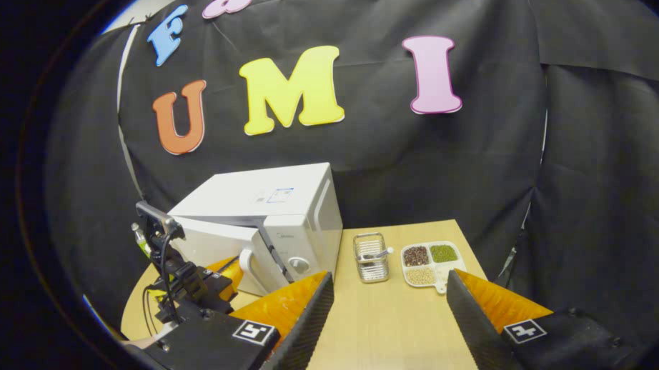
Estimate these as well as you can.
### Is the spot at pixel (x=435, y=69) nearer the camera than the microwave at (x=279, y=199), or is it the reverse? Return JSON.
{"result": "microwave at (x=279, y=199)"}

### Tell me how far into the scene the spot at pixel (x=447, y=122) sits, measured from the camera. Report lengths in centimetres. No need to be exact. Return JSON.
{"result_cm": 64}

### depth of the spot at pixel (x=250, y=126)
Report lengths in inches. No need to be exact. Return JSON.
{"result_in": 30}

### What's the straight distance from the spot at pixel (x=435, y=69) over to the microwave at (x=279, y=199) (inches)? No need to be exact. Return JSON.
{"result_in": 24}

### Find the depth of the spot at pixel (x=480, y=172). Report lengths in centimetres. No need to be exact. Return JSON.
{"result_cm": 69}

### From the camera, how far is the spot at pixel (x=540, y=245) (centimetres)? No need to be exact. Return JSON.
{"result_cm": 62}

